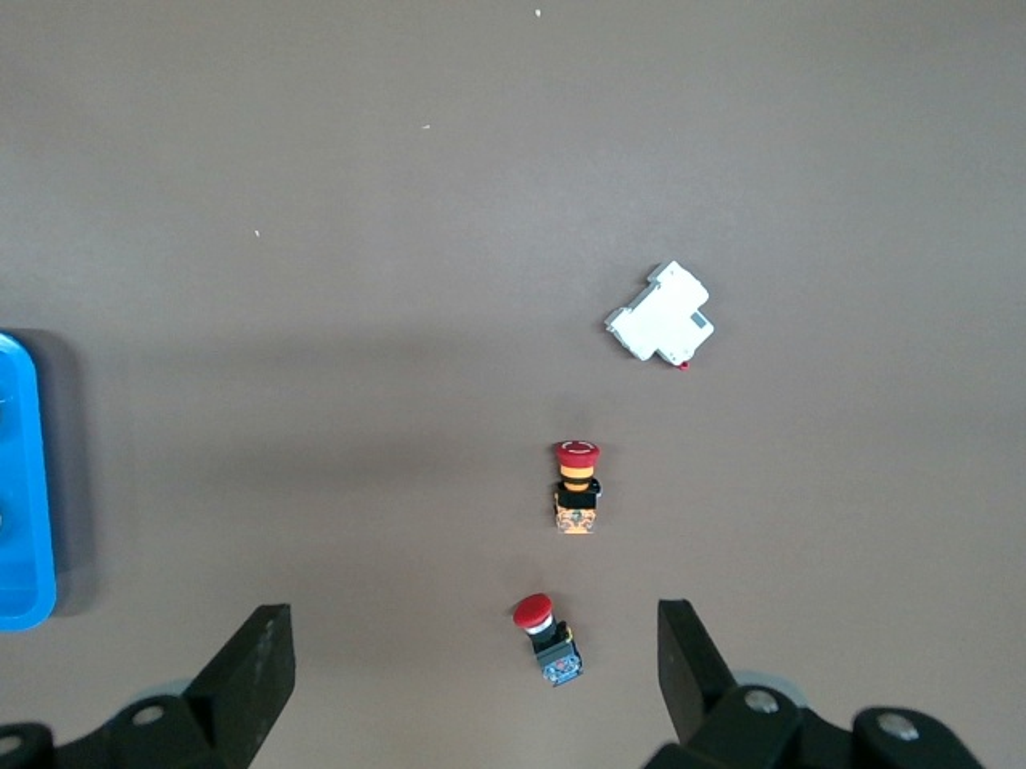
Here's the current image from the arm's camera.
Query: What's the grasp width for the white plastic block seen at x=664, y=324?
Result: Approximately 7.8 centimetres.
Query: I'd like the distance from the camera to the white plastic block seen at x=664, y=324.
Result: It's roughly 51.3 centimetres from the lens.
